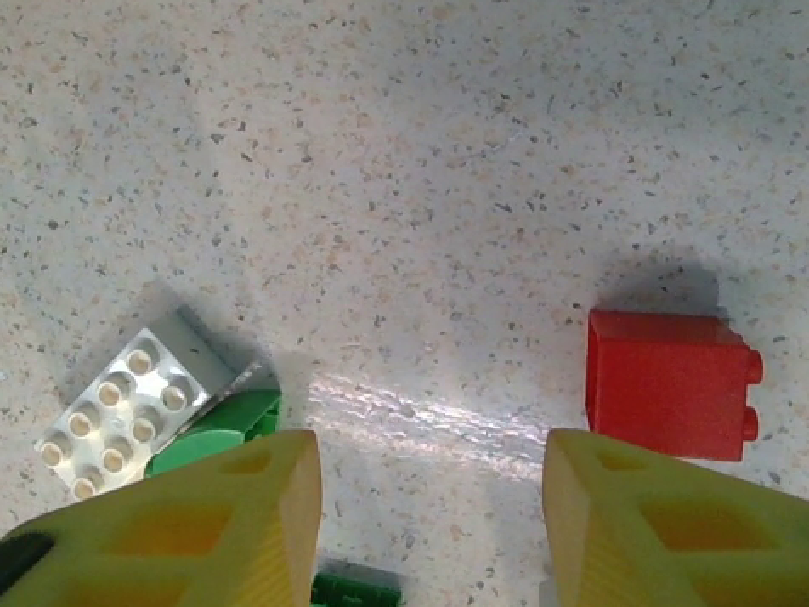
Suppose each object is pasted where the other one was. Is the red lego at (668, 374) now to the left or right of the white lego at (167, 374)? Left
Sideways bump of the red lego at (668, 374) with the gripper: leading edge is left or right, camera view? Right
